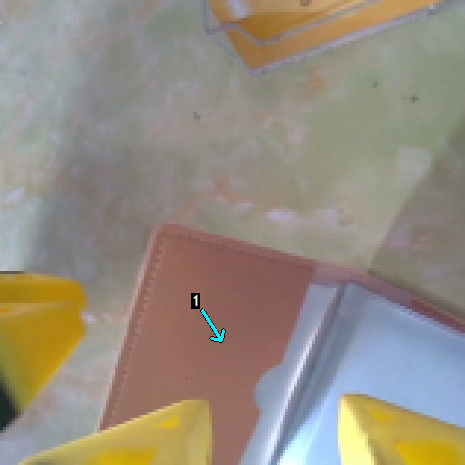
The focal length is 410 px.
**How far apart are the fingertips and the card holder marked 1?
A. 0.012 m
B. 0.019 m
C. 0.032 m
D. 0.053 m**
D

